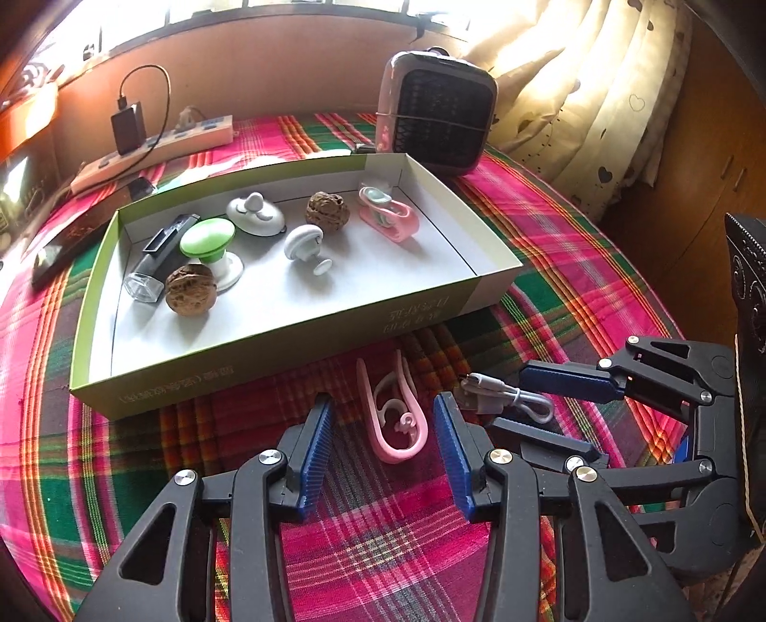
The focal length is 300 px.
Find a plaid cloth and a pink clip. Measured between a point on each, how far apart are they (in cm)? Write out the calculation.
Plaid cloth: at (387, 547), depth ≈ 9.5 cm
Pink clip: at (411, 424), depth ≈ 11.8 cm
Gap in the image plane ≈ 5.0 cm
Depth gap = 11.8 - 9.5 = 2.3 cm
Total distance = √(gap in the image plane² + depth gap²) = √(5.0² + 2.3²) = 5.5 cm
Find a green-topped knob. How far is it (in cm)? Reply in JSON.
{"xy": [206, 242], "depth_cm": 13.1}
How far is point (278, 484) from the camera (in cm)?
6.9
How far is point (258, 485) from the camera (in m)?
0.06
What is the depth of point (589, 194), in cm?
64.5
